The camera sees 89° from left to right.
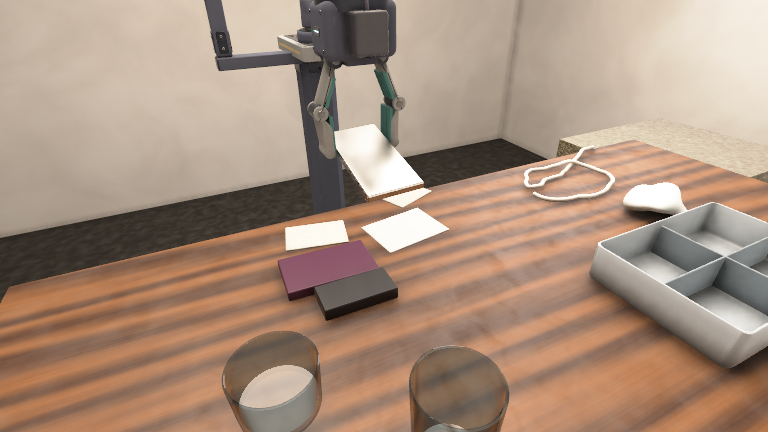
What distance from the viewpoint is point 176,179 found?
2284 millimetres

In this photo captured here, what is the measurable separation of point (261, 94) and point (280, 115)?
0.529 ft

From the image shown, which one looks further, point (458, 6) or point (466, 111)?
point (466, 111)

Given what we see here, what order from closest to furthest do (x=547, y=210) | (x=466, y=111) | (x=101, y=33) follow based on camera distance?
1. (x=547, y=210)
2. (x=101, y=33)
3. (x=466, y=111)

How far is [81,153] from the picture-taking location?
79.89 inches

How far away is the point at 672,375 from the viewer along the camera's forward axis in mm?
412

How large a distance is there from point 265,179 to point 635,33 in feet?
7.347

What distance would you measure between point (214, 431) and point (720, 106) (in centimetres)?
232.3

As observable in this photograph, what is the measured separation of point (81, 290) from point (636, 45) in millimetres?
2523

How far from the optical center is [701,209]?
0.608 metres

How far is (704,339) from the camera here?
1.394 ft

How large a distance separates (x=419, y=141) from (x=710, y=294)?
8.072 feet

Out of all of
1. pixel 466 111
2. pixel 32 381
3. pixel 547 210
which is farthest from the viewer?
pixel 466 111

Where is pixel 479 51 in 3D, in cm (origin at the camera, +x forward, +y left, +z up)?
(275.1, -66.7, 114.9)

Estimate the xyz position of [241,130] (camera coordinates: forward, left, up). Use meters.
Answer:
(2.314, 0.837, 0.502)

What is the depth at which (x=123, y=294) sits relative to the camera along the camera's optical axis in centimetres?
53.9

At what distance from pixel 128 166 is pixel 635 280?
7.893 feet

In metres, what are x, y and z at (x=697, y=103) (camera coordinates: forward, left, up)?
(1.877, -1.494, 0.536)

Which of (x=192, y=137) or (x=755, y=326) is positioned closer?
(x=755, y=326)

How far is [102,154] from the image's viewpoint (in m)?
2.071

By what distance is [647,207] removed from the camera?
0.660 meters

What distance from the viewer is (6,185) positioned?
1.957m

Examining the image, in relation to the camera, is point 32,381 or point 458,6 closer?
point 32,381
